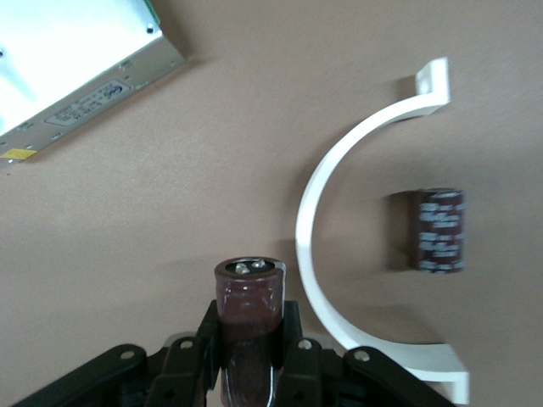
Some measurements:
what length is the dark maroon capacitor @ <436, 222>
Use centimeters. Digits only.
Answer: 4.6
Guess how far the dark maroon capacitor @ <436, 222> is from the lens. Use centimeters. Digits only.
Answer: 17.8
